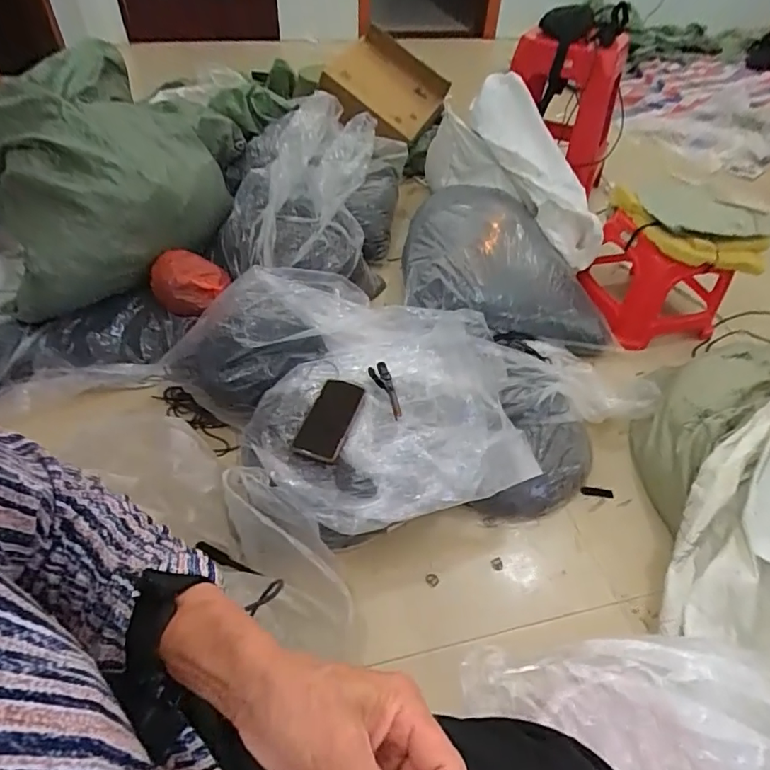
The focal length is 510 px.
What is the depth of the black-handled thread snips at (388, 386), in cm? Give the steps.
Edges: (375, 366), (401, 417)
Actual span ≈ 10.1 cm
Span in pixels = √((401 − 375)² + (417 − 366)²) = 57 px
Depth = focal length × actual span / span in pixels = 510 × 10.1 / 57 = 90.4 cm
